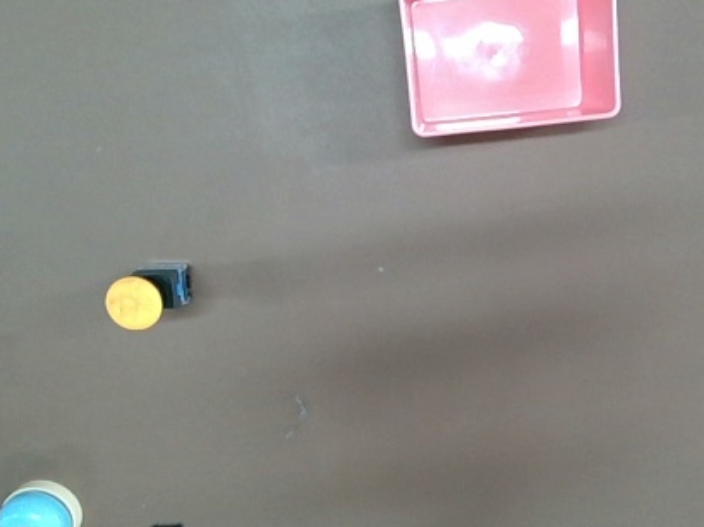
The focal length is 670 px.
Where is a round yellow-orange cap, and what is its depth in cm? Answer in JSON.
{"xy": [136, 306], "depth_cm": 46.4}
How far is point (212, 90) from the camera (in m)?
0.51
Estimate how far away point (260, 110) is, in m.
0.51
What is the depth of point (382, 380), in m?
0.57
